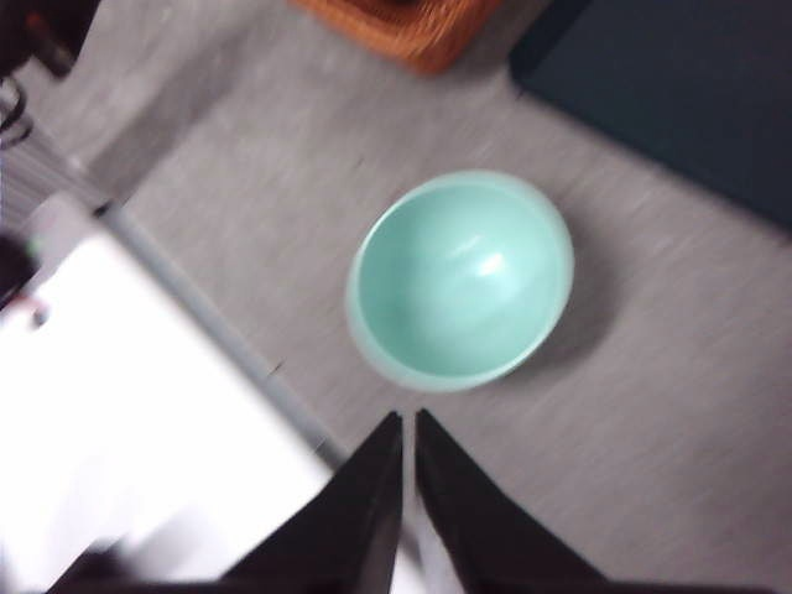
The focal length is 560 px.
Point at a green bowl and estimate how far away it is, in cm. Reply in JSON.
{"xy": [462, 279], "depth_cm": 35.4}
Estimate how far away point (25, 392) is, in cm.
43.1
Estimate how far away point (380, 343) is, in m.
0.317
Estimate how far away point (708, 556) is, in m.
0.269
